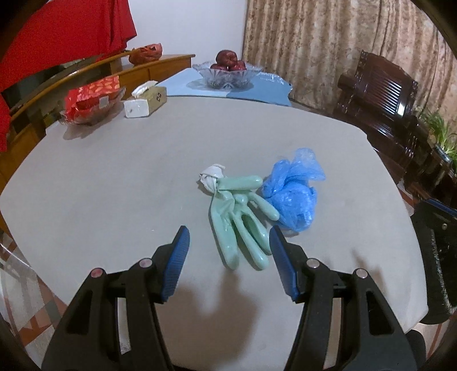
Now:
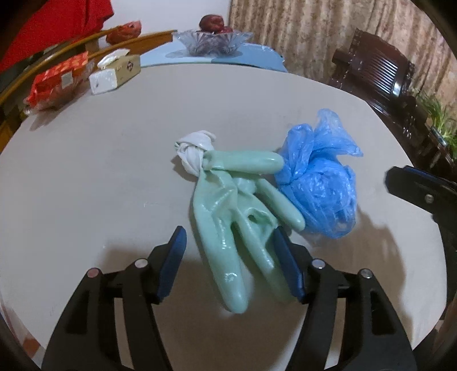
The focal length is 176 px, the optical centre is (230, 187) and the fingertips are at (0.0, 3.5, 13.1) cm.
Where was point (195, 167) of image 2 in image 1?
[212, 188]
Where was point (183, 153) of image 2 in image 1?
[204, 180]
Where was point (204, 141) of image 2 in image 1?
[217, 172]
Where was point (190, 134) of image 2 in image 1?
[207, 168]
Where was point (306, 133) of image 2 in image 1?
[285, 165]
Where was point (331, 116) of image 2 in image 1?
[307, 153]
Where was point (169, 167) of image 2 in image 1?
[194, 186]
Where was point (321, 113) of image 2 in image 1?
[297, 152]
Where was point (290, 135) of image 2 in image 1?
[275, 166]
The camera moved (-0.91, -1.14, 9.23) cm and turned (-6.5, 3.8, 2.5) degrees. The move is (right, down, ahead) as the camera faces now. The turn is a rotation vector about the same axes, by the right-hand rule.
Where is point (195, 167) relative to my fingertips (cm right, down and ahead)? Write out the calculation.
Match in image 1: (212, 188)
Lens distortion: small
Without the rotation = (212, 188) rotated by (6.5, -3.8, -2.5) degrees = (200, 169)
Disparity in x = 200 - 195 = 5 px, too small to triangulate
Estimated depth ≈ 13.6 cm
Right of the camera = (x - centre x) × depth / focal length = (195 - 230) × 13.6 / 176 = -2.7 cm
Down from the camera = (y - centre y) × depth / focal length = (167 - 187) × 13.6 / 176 = -1.5 cm
Offset = (right, down, depth) - fingertips = (-2.7, -1.5, 13.6) - (0.0, 3.5, 13.1) = (-2.7, -5.0, 0.5) cm
If I closed now, would that point be between the fingertips? no
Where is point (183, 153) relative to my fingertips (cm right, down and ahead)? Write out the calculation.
Match in image 1: (204, 180)
Lens distortion: too large to triangulate
Estimated depth ≈ 14.0 cm
Right of the camera ≈ -3.9 cm
Down from the camera ≈ -2.8 cm
Offset = (right, down, depth) - fingertips = (-3.9, -2.8, 14.0) - (0.0, 3.5, 13.1) = (-3.9, -6.3, 0.9) cm
If I closed now, would that point be between the fingertips? no
